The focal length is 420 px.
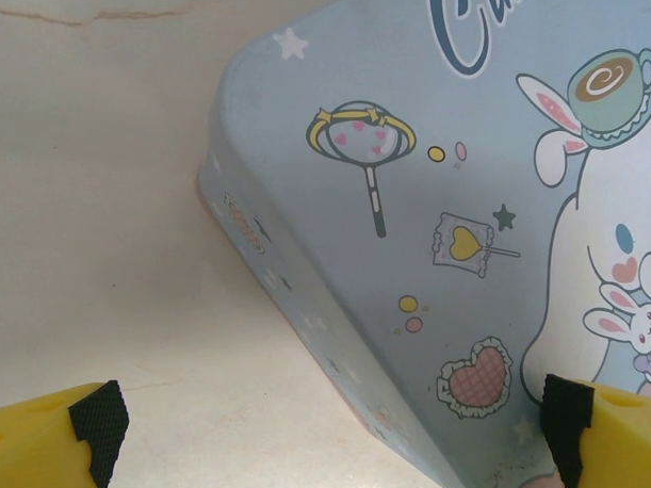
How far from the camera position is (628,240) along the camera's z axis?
10.7 centimetres

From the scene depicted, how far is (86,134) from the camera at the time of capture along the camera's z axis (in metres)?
0.13

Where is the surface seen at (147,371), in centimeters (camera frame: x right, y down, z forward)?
(-5.6, 4.0, 13.0)

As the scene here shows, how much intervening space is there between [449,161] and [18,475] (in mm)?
96

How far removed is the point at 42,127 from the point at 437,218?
11.7cm

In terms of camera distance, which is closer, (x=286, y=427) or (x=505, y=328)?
(x=505, y=328)

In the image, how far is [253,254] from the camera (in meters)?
0.12

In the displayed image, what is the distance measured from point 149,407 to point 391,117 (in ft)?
0.37

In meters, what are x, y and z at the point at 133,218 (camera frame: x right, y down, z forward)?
(-0.060, -0.008, 0.131)

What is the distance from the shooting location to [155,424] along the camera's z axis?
130mm

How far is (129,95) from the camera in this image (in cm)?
13.3

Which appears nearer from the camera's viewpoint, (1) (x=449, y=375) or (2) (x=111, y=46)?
(1) (x=449, y=375)

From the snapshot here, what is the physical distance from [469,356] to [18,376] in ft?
0.40

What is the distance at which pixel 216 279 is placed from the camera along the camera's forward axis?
0.14 m

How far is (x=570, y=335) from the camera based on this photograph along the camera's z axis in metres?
0.10

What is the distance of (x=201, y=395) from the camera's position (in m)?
0.14

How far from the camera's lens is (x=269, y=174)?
2.98 inches

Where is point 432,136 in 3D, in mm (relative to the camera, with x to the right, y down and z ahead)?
(23, -23, 89)

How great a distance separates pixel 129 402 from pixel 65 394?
4.8 cm

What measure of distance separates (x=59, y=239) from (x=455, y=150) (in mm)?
114

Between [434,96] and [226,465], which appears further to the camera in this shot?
[226,465]

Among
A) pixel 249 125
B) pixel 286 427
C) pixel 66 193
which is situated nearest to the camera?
pixel 249 125

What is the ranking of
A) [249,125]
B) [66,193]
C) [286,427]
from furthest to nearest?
[286,427] → [66,193] → [249,125]
